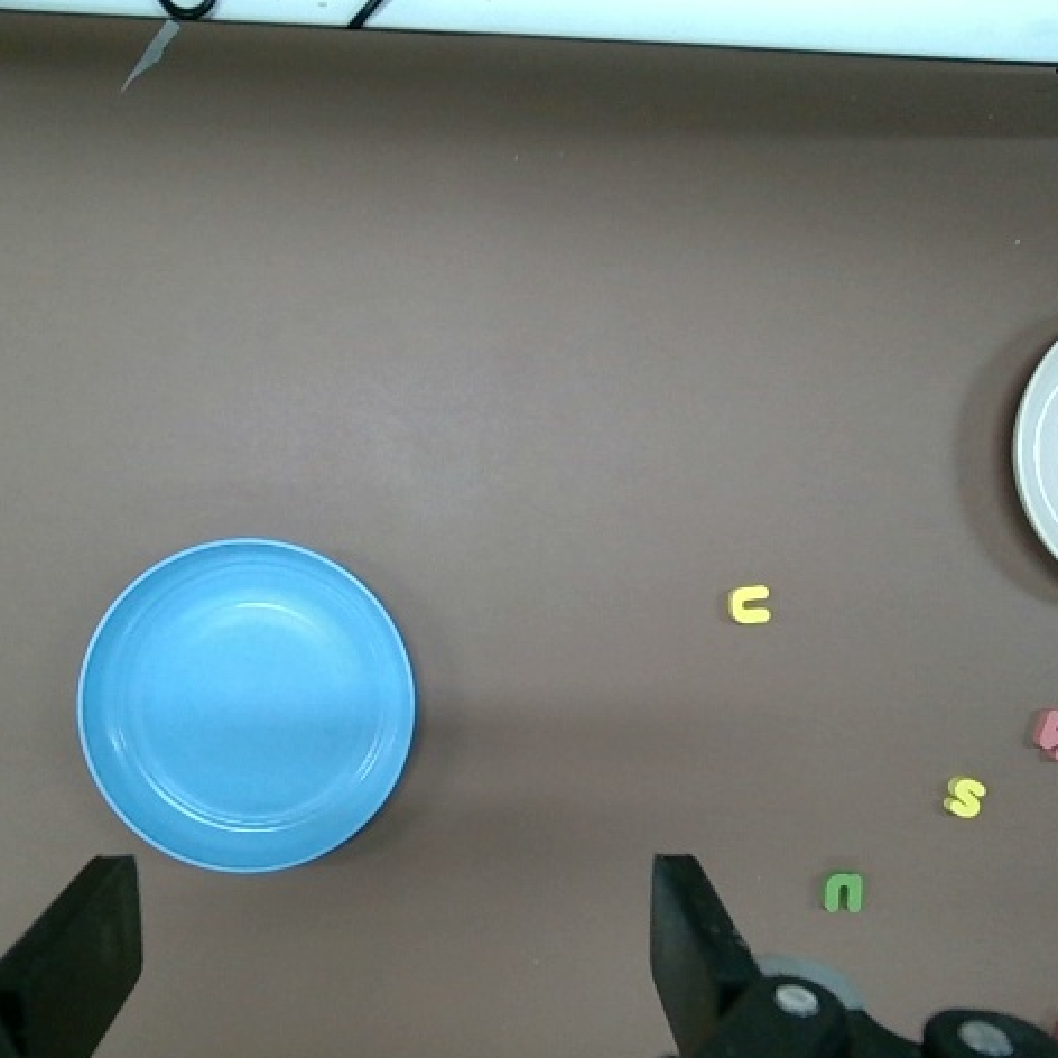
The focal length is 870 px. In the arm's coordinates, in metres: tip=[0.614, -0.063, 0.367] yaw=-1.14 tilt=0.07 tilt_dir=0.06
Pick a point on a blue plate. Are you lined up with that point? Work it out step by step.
Blue plate: pixel (247, 704)
Going straight down, the gripper lands at: (421, 634)
Offset right in the image ≈ -0.107 m
Offset up in the image ≈ -0.040 m
Image right, in the arm's axes = (cos(yaw), sin(yaw)) = (cos(-1.14), sin(-1.14)) = (0.418, -0.909)
Image up, in the arm's axes = (-sin(yaw), cos(yaw)) = (0.909, 0.418)
Move = offset right × image right + offset up × image up = -0.107 × (0.418, -0.909) + (-0.040) × (0.909, 0.418) = (-0.081, 0.081) m
Target = tip + move = (0.614, -0.063) + (-0.081, 0.081) = (0.533, 0.018) m
Length of the move = √((-0.081)² + 0.081²) = 0.115 m
Lined up (within 0.02 m)? 0.115 ≥ 0.02, so no
